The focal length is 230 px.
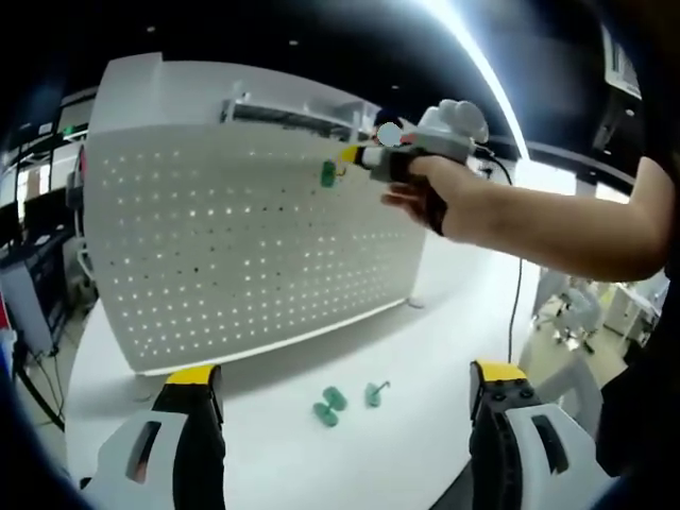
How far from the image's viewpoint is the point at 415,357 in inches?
16.24

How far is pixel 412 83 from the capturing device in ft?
7.850

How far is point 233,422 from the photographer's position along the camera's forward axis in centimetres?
22.6

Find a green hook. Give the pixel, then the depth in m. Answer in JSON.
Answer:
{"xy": [328, 175], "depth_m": 0.345}

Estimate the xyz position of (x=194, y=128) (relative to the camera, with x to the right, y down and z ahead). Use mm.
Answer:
(-182, -162, 196)

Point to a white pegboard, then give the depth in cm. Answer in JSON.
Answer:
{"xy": [243, 233], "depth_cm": 29.1}

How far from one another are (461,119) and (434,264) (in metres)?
0.906

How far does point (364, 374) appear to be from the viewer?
36.2 cm

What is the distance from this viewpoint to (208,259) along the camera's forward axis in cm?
27.0

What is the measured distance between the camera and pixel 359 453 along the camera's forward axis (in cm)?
21.5

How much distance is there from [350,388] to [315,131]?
309.2 centimetres

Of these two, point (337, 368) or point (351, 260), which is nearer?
point (337, 368)

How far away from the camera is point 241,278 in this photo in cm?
31.1

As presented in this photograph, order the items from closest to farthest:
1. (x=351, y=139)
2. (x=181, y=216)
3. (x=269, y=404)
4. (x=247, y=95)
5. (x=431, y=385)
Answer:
1. (x=181, y=216)
2. (x=269, y=404)
3. (x=431, y=385)
4. (x=247, y=95)
5. (x=351, y=139)

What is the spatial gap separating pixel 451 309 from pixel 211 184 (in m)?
0.662

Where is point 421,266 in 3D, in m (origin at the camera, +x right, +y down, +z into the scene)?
(0.341, 0.026, 0.959)

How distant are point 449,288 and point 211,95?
293.3 centimetres

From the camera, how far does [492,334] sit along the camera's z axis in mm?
494

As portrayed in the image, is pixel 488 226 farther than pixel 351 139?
No

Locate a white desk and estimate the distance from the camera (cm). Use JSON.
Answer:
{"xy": [425, 372], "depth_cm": 37.2}
